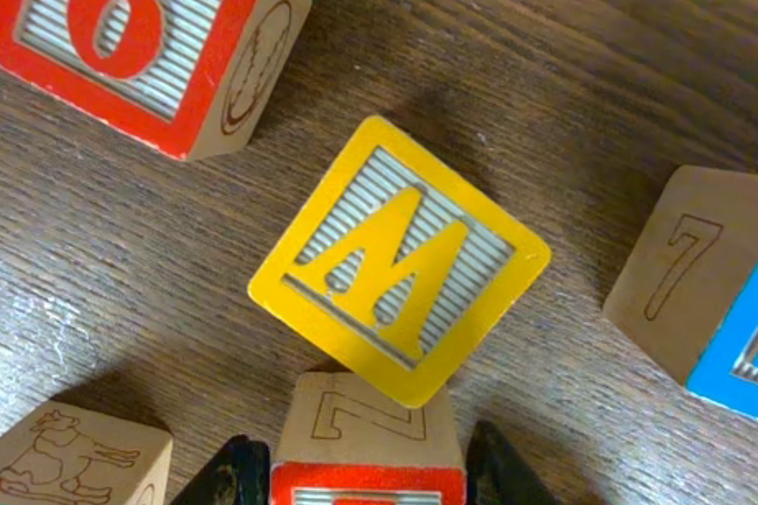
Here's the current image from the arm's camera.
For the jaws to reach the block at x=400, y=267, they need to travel 0.8 cm to the right, 4.2 cm up and 0.7 cm back.
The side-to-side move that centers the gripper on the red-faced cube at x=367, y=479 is 0.4 cm to the right.
